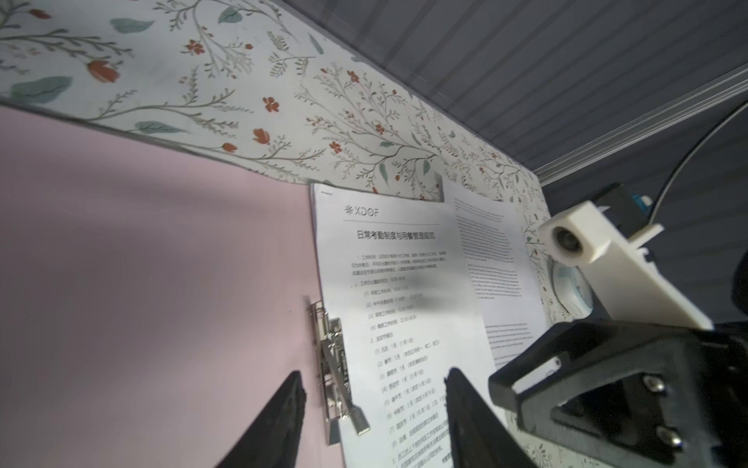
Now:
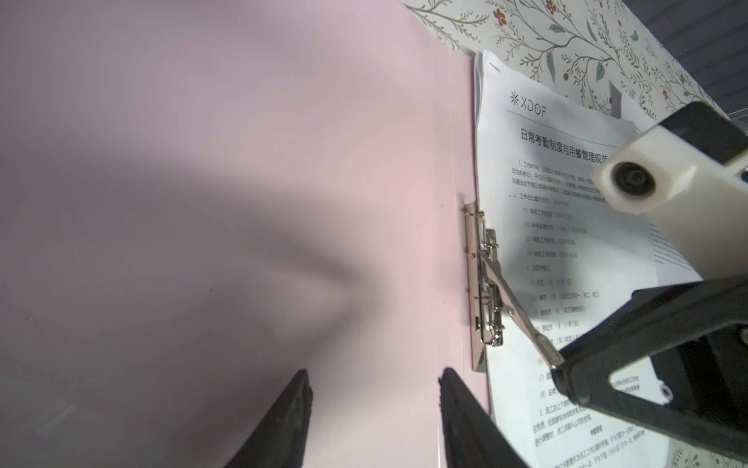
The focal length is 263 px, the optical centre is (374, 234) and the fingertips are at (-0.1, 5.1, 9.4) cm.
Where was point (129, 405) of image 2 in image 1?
out of view
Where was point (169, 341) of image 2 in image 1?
out of view
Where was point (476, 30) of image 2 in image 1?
[315, 162]
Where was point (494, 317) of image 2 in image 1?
[342, 393]
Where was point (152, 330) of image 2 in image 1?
out of view
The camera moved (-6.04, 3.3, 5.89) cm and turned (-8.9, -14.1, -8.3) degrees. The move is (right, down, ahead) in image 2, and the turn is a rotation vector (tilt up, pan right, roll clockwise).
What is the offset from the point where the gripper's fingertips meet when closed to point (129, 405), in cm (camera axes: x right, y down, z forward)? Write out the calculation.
In image 1: out of view, so can't triangulate
Depth ≈ 9.2 cm
Right of the camera ≈ -8.6 cm
Down from the camera ≈ 5.6 cm
From the fingertips = (right, down, depth) - fingertips = (-8.6, 5.6, 9.2) - (-0.1, 5.1, 9.4) = (-8.5, 0.5, -0.2) cm
Between the fingers? no
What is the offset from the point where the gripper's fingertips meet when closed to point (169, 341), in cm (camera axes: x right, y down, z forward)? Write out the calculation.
In image 1: out of view, so can't triangulate
Depth ≈ 9.8 cm
Right of the camera ≈ -7.7 cm
Down from the camera ≈ 3.8 cm
From the fingertips = (right, down, depth) - fingertips = (-7.7, 3.8, 9.8) - (-0.1, 5.1, 9.4) = (-7.6, -1.3, 0.4) cm
Between the fingers? no
